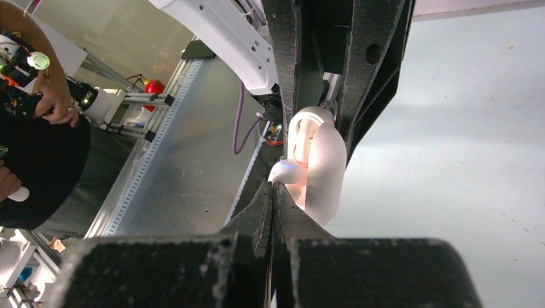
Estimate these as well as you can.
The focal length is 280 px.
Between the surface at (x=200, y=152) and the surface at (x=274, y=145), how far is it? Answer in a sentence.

The distance separating the surface at (x=274, y=145) and the surface at (x=200, y=152) is roughly 21.3 cm.

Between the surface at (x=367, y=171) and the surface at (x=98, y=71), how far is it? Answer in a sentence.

The distance separating the surface at (x=98, y=71) and the surface at (x=367, y=171) is roughly 209.3 cm.

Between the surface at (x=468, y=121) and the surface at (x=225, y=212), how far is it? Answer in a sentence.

The distance separating the surface at (x=225, y=212) and the surface at (x=468, y=121) is roughly 45.0 cm.

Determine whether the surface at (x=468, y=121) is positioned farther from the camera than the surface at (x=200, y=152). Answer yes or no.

No

